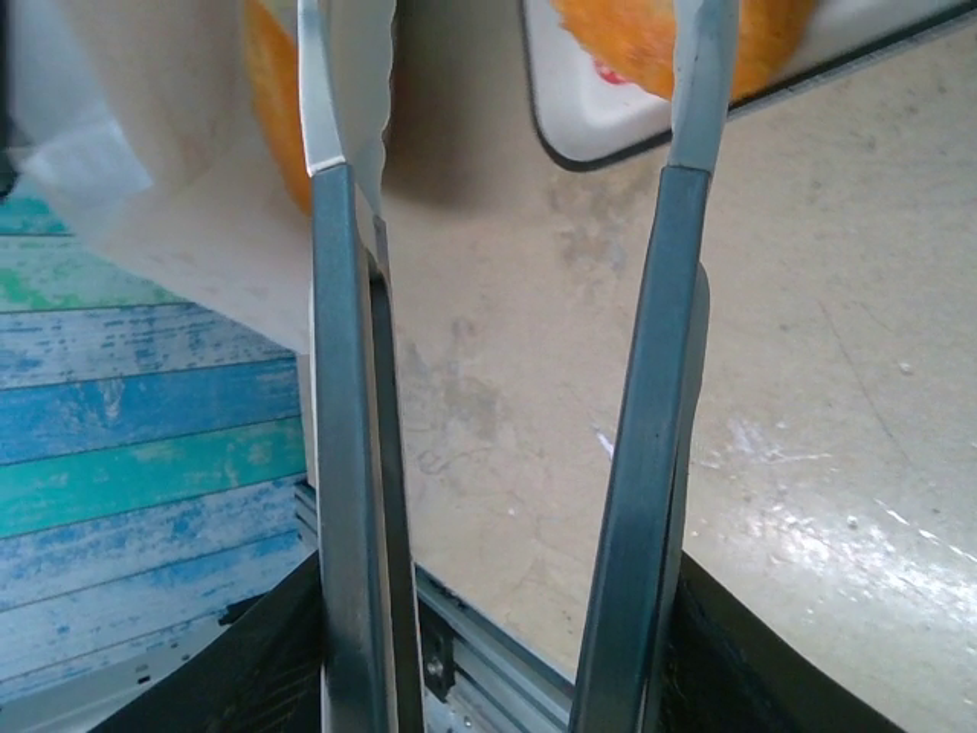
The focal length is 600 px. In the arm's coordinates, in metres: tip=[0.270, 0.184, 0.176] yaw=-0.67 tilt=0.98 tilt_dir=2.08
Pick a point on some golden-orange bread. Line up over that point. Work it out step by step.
Golden-orange bread: pixel (629, 34)
Spot straight below the gripper: (497, 566)
Gap right in the picture ≈ -0.079 m (measured parallel to the ground, though from here the point appears right of the landing spot)
Gap up in the picture ≈ 0.127 m
Picture right, in the arm's axes = (cos(yaw), sin(yaw)) = (cos(-0.67), sin(-0.67)) = (0.784, -0.621)
Picture up, in the arm's axes = (-sin(yaw), cos(yaw)) = (0.621, 0.784)
Move = gap right * picture right + gap up * picture up = -0.079 * (0.784, -0.621) + 0.127 * (0.621, 0.784) = (0.017, 0.149) m
Target = tip + move = (0.270, 0.184) + (0.017, 0.149) = (0.287, 0.333) m
Length of the move = sqrt(0.017^2 + 0.149^2) = 0.150 m
Lined up already (within 0.02 m)? 0.150 >= 0.02, so no
